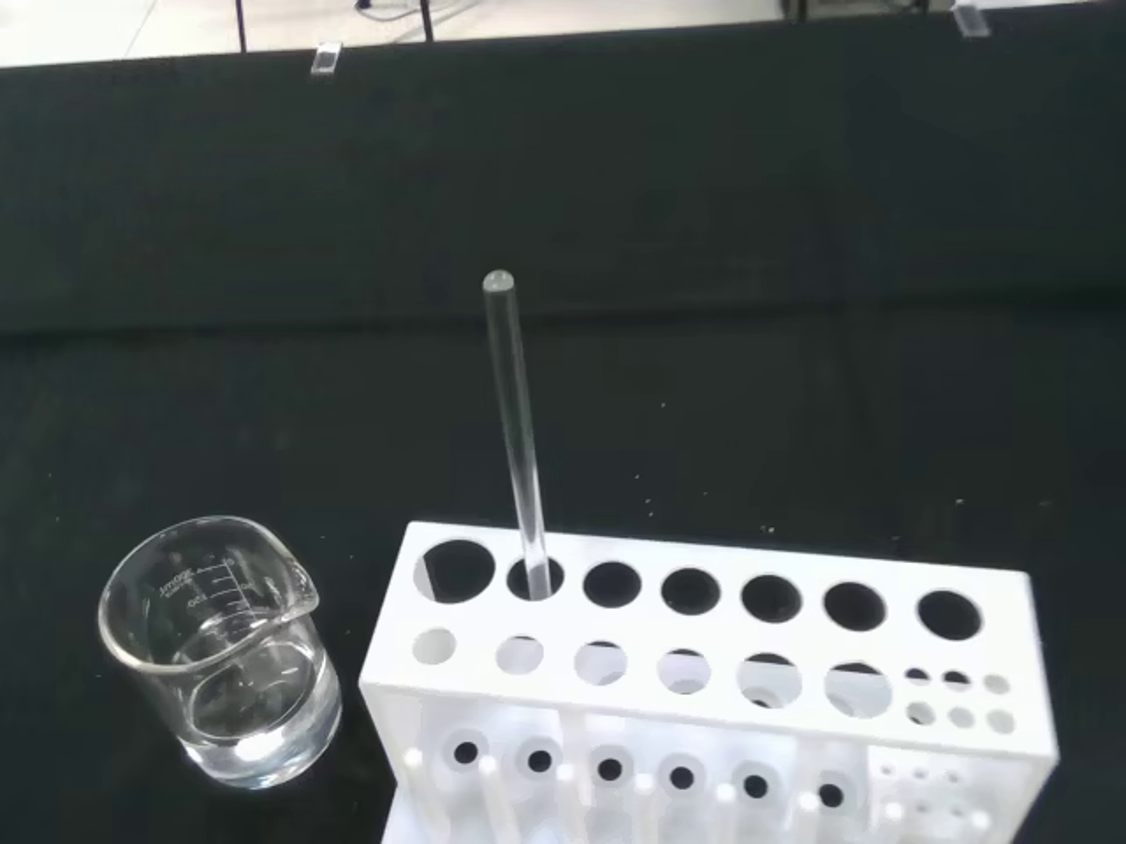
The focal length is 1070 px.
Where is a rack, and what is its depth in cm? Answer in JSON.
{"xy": [722, 704], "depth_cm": 35.3}
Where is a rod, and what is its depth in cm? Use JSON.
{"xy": [514, 422], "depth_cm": 30.7}
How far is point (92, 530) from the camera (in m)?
0.537
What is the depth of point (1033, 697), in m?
0.348
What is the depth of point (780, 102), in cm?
76.3
